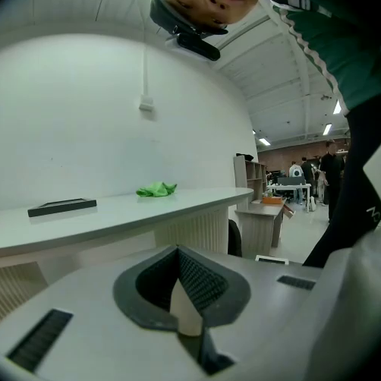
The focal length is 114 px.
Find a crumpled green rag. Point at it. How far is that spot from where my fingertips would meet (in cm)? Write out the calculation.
Where the fingertips would meet: at (182, 242), depth: about 11.0 cm
Crumpled green rag: at (156, 189), depth: about 35.1 cm
Forward = object depth - fingertip depth = 35.1 - 11.0 = 24.1 cm
Right of the fingertips: about -6.4 cm
Down from the fingertips: about -5.5 cm
Total distance = sqrt(forward^2 + right^2 + down^2) = sqrt(24.1^2 + (-6.4)^2 + (-5.5)^2) = 25.5 cm
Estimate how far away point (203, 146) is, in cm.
89.8
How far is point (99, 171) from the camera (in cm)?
50.9
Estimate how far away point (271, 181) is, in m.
3.092
